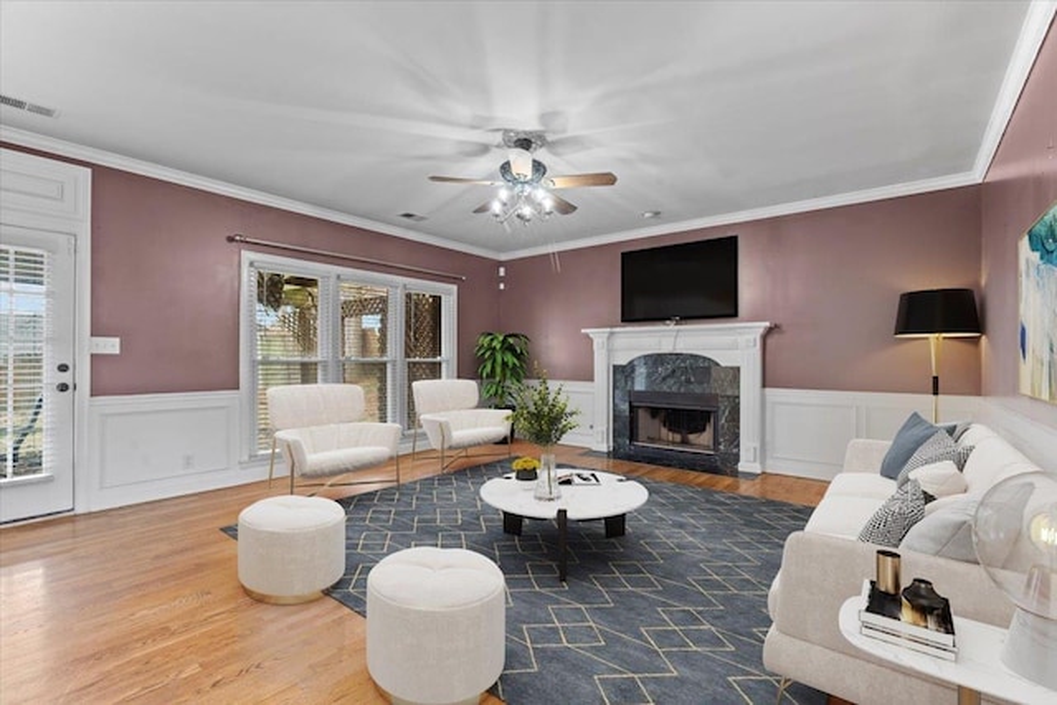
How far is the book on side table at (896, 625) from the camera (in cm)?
113.2
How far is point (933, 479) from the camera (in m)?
2.230
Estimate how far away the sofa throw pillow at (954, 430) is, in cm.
315.4
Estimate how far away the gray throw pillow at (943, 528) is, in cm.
148.8
